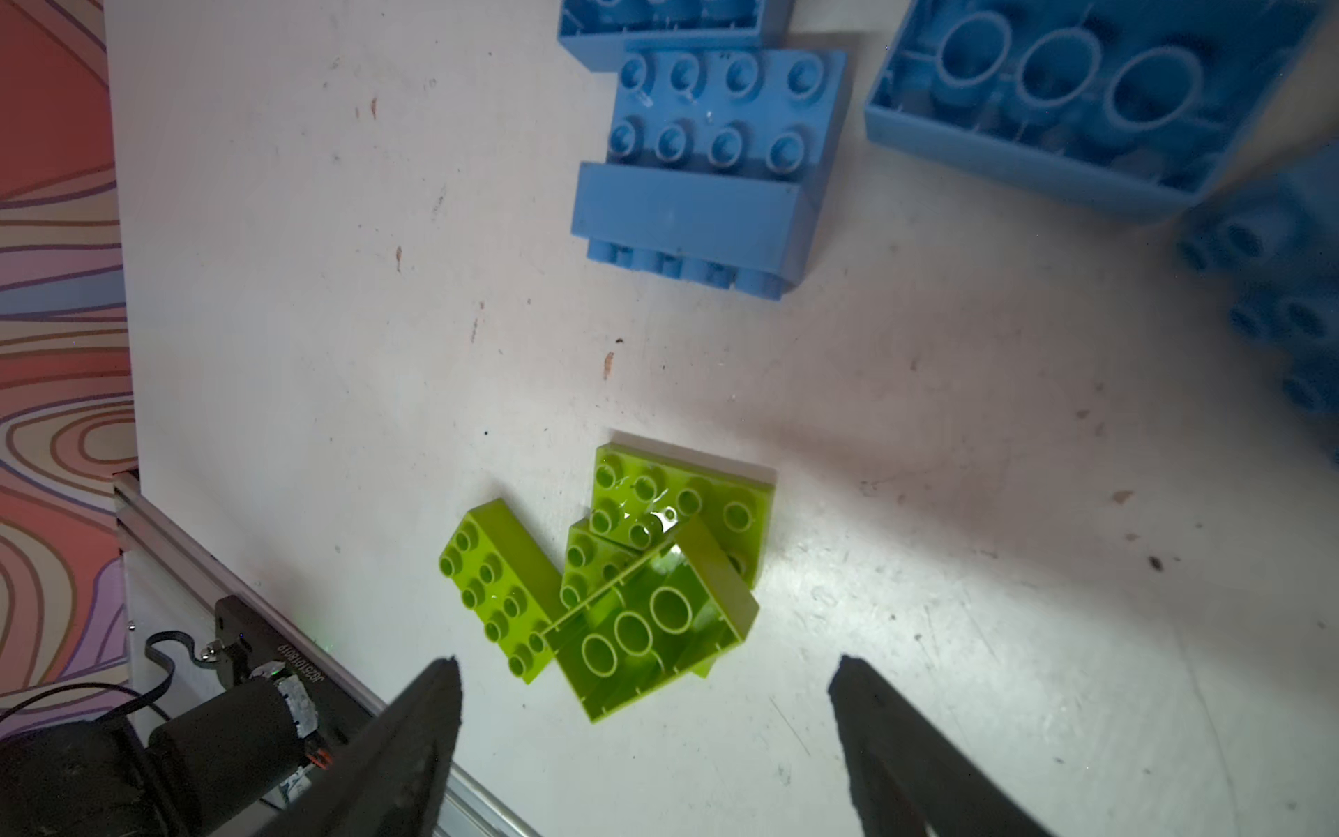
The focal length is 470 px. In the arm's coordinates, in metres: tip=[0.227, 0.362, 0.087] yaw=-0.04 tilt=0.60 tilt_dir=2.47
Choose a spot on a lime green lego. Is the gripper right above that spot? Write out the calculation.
Lime green lego: pixel (671, 614)
Where the gripper would land: (708, 594)
Error right in the image ~ -0.011 m
Error up in the image ~ -0.008 m
Image right, in the arm's axes = (cos(yaw), sin(yaw)) = (cos(-0.04), sin(-0.04)) = (0.999, -0.040)
Image up, in the arm's axes = (-sin(yaw), cos(yaw)) = (0.040, 0.999)
Move = error right * image right + error up * image up = -0.011 * (0.999, -0.040) + (-0.008) * (0.040, 0.999) = (-0.011, -0.008) m
Goal = tip + move = (0.227, 0.362) + (-0.011, -0.008) = (0.216, 0.354) m
Length of the move = sqrt((-0.011)**2 + (-0.008)**2) = 0.014 m
Lined up (within 0.02 m)? 0.014 < 0.02, so yes
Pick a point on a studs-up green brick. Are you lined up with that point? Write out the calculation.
Studs-up green brick: pixel (495, 562)
Where the gripper would land: (708, 594)
Error right in the image ~ -0.094 m
Error up in the image ~ -0.016 m, after correcting for the viewing angle (in raw pixels, the point is above the landing spot)
Image right, in the arm's axes = (cos(yaw), sin(yaw)) = (cos(-0.04), sin(-0.04)) = (0.999, -0.040)
Image up, in the arm's axes = (-sin(yaw), cos(yaw)) = (0.040, 0.999)
Move = error right * image right + error up * image up = -0.094 * (0.999, -0.040) + (-0.016) * (0.040, 0.999) = (-0.095, -0.012) m
Goal = tip + move = (0.227, 0.362) + (-0.095, -0.012) = (0.132, 0.350) m
Length of the move = sqrt((-0.095)**2 + (-0.012)**2) = 0.096 m
Lined up (within 0.02 m)? 0.096 >= 0.02, so no
